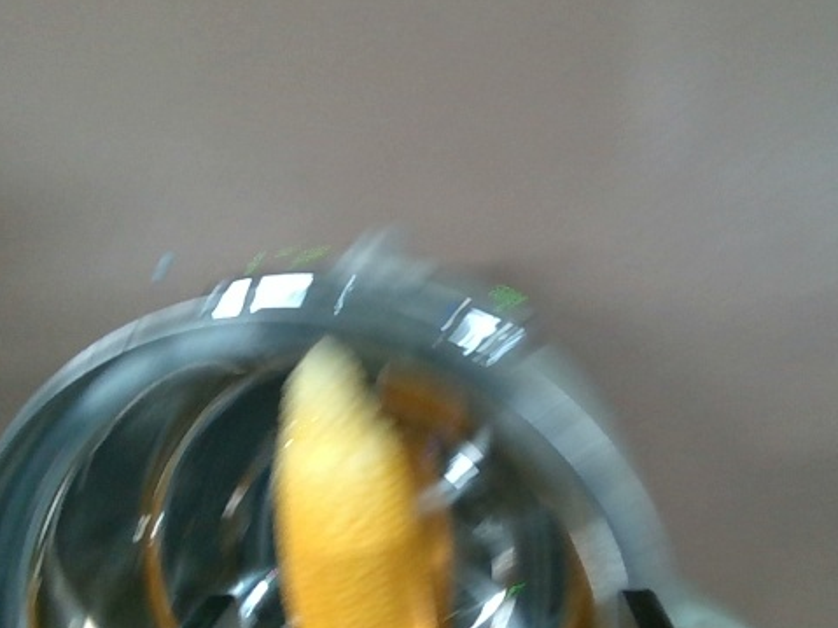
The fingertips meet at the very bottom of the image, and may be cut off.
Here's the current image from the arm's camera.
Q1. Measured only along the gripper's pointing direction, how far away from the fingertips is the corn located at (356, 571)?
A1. 1.1 inches

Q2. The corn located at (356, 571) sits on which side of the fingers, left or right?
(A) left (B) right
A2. A

